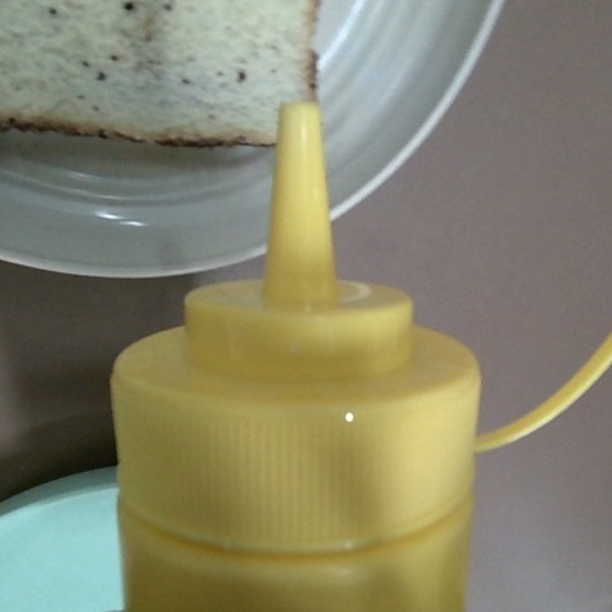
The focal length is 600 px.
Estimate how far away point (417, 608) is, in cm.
8.7
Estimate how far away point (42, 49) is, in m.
0.143
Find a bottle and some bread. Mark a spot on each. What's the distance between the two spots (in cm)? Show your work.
Bottle: at (297, 455), depth ≈ 7.3 cm
Bread: at (91, 62), depth ≈ 14.8 cm
Difference across the image ≈ 10.5 cm
Depth difference = 14.8 - 7.3 = 7.5 cm
Total distance = √(difference across the image² + depth difference²) = √(10.5² + 7.5²) = 12.9 cm
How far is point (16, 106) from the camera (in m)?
0.148
